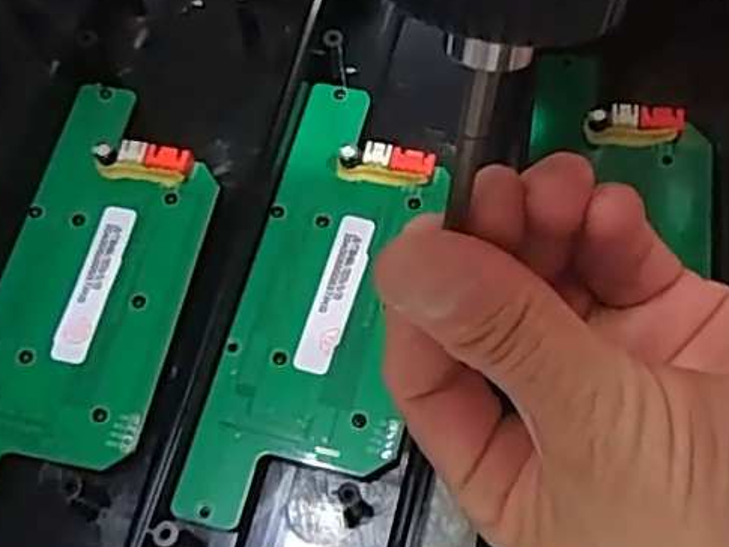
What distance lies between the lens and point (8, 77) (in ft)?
0.94

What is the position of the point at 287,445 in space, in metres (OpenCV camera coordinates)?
(-0.020, 0.047, 0.225)

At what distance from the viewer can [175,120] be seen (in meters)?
0.27

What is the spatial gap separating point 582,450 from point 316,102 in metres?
0.17

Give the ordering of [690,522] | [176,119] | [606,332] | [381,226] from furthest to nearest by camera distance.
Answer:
1. [176,119]
2. [381,226]
3. [606,332]
4. [690,522]

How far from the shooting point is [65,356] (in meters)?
0.24

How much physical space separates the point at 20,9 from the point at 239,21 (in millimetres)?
78

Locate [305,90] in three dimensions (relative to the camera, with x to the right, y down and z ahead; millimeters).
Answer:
(-18, -58, 269)

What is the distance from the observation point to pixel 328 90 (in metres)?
0.27

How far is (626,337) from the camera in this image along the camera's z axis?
0.553 ft

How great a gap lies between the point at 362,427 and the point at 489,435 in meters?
0.07

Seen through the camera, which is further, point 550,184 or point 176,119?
point 176,119

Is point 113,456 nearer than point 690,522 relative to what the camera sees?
No

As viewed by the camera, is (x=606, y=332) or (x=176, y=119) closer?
(x=606, y=332)

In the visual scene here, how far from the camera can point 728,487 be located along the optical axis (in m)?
0.13

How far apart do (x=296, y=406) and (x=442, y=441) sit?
71 millimetres

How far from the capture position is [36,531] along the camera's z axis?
0.23 m

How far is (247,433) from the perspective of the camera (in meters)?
0.23

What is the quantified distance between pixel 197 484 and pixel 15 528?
53 millimetres

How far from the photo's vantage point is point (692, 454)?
131mm

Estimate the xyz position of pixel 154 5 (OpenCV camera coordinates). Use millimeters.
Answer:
(-72, -92, 293)

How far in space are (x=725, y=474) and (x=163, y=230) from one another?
17.6 cm

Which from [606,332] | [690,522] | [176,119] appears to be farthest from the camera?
[176,119]
